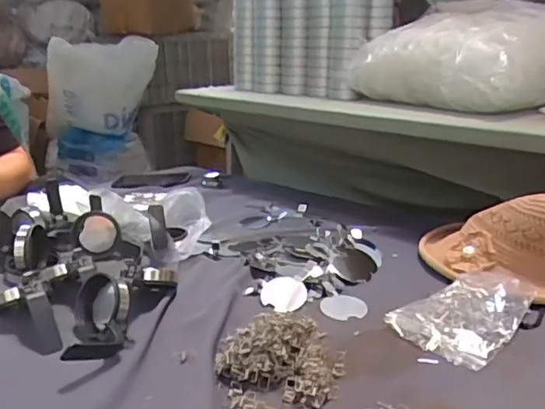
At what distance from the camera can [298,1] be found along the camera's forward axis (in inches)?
40.11

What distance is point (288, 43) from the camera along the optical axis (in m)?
1.098

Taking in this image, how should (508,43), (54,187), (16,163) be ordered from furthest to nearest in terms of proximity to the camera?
(16,163), (54,187), (508,43)

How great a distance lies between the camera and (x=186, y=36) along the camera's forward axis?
2661 mm

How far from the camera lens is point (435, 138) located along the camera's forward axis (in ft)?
2.676

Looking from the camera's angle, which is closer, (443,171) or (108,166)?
(443,171)

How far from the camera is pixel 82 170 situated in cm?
255.4

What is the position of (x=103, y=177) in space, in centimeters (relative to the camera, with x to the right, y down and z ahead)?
(-79.5, -12.6, 262.2)

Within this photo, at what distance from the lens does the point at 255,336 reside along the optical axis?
0.525 metres

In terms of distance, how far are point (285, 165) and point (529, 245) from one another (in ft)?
2.371

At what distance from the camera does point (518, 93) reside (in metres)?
0.843

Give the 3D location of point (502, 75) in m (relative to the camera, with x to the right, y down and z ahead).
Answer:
(0.333, -0.187, 0.812)

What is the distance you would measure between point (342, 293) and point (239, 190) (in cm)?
46.9

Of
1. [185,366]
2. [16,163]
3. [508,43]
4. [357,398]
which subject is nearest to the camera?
[357,398]

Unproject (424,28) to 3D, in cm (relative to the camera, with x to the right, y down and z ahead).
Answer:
(24.4, -28.4, 90.3)

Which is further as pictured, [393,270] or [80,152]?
[80,152]

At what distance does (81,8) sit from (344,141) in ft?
7.015

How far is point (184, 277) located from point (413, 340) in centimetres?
30.0

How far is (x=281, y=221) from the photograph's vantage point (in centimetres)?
94.1

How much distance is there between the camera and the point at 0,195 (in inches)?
41.98

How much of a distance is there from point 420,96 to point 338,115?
15.9 cm

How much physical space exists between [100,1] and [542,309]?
2.521 metres

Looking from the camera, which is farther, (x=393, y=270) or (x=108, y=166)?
(x=108, y=166)
